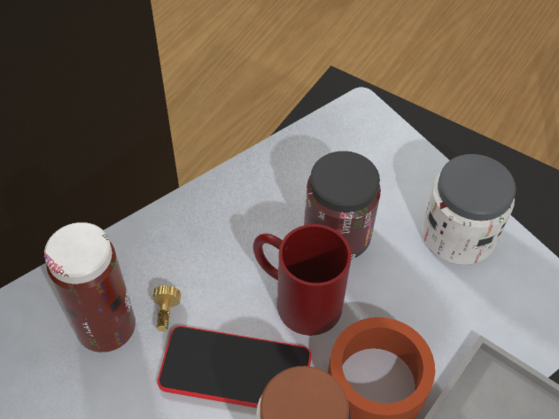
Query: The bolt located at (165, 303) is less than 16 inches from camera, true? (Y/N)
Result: N
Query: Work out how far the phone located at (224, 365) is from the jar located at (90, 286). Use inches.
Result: 6.6 inches
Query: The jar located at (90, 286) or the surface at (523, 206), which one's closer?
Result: The jar located at (90, 286)
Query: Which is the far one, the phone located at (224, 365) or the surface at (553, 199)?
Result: The surface at (553, 199)
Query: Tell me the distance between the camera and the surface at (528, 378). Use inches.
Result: 29.9 inches
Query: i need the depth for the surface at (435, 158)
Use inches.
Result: 36.3 inches
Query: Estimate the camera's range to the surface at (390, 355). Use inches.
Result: 30.5 inches
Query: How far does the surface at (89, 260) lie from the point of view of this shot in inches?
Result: 25.8 inches
